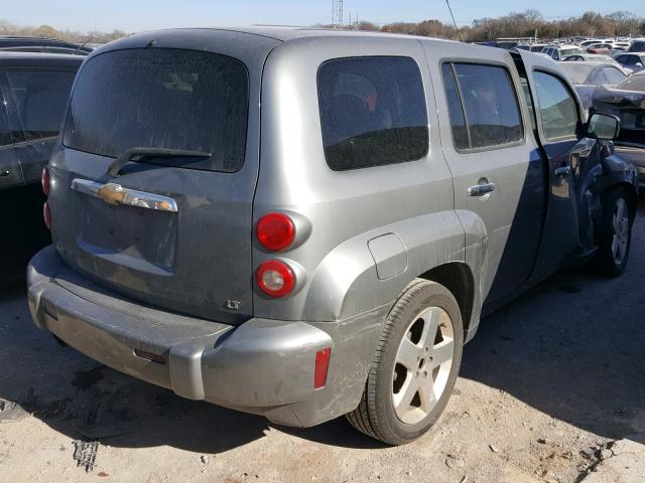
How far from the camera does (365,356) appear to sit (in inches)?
106

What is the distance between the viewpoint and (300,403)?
260 centimetres

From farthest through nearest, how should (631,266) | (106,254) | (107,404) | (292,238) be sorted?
1. (631,266)
2. (107,404)
3. (106,254)
4. (292,238)

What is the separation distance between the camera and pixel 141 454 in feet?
10.2

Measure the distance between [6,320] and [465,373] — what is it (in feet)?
10.1

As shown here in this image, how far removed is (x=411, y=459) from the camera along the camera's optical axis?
3062 mm

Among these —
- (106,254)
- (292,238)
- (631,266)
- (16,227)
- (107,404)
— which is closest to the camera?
(292,238)

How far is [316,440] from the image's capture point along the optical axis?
10.5 ft

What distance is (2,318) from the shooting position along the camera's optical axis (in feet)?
14.9

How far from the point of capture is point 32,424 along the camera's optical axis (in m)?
3.33

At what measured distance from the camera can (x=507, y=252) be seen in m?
3.80

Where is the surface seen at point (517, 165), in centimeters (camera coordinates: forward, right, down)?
(376, 111, -43)

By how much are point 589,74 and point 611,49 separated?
26613 millimetres

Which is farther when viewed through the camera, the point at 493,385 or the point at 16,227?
the point at 16,227

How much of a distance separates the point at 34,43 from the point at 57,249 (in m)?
7.43

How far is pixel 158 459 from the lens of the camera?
305cm

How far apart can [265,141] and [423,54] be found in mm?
1156

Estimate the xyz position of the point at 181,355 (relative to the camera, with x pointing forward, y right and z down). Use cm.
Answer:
(248, -53, 43)

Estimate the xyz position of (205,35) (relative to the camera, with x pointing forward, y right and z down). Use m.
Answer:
(2.83, -0.50, -0.88)

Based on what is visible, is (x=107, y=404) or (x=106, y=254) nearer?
(x=106, y=254)

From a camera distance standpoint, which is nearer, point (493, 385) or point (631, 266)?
point (493, 385)

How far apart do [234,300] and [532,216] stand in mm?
2162
